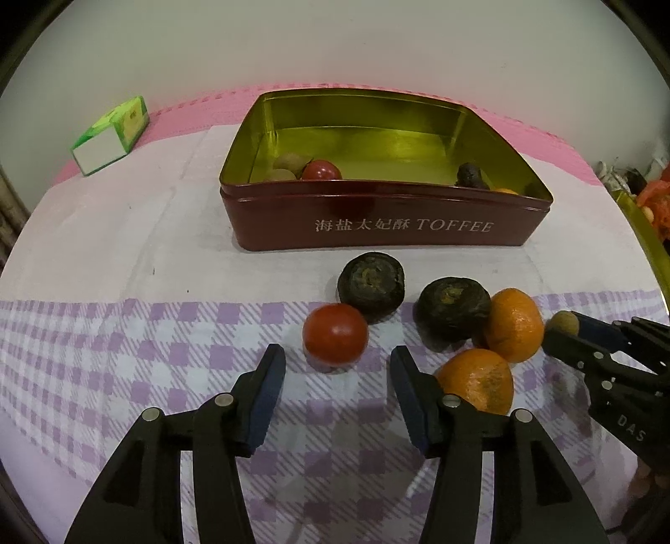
Question: width of the tomato near (336, 329)?
Answer: Looks like 0.03m.

Question: Find the real distance, not the image one, between the tomato near (336, 329) and the dark fruit near (371, 284).
Answer: ~0.03m

